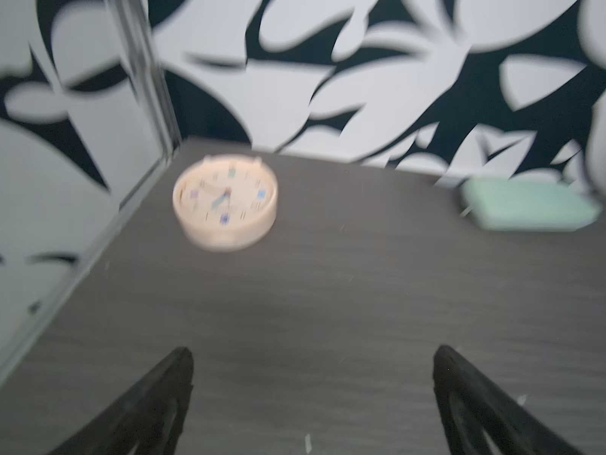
> Report the depth value at the surface at (442, 174).
0.477 m
> If I'm looking through this camera, how far away is the surface at (347, 359)?
0.237 m
> What depth does the camera see the surface at (236, 277) at?
0.283 m
